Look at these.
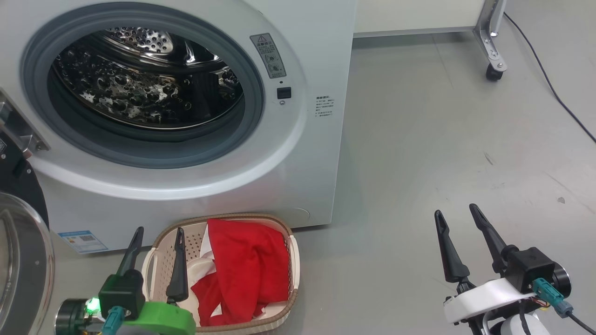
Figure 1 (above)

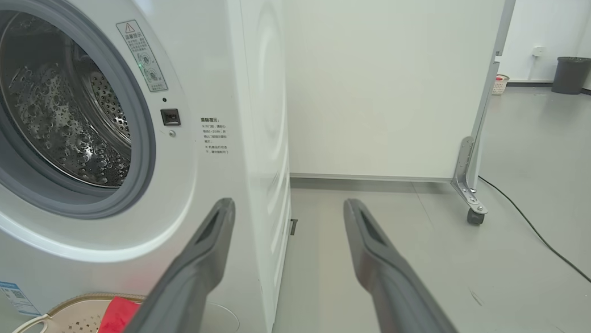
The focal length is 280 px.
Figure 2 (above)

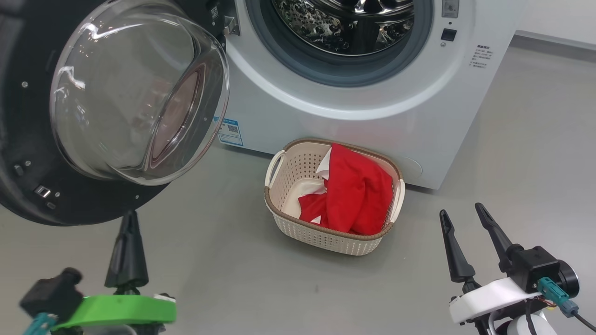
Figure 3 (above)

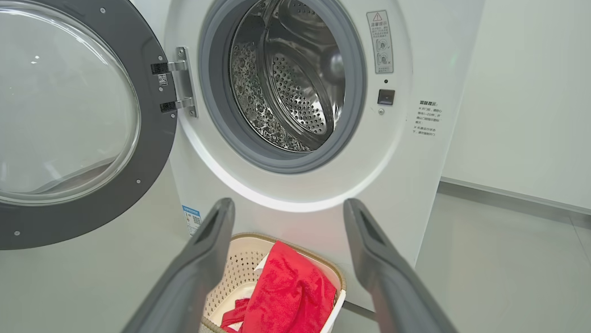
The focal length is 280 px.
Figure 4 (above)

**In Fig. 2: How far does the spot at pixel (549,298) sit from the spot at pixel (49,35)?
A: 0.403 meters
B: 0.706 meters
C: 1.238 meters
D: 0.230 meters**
C

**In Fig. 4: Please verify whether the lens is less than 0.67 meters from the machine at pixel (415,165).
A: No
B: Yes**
B

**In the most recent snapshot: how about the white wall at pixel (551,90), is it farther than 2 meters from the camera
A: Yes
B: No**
B

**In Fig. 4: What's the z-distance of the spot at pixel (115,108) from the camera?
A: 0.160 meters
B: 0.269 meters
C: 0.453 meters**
C

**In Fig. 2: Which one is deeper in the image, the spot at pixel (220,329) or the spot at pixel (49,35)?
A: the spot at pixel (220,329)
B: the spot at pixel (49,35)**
B

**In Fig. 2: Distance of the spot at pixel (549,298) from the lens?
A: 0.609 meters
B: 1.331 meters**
A

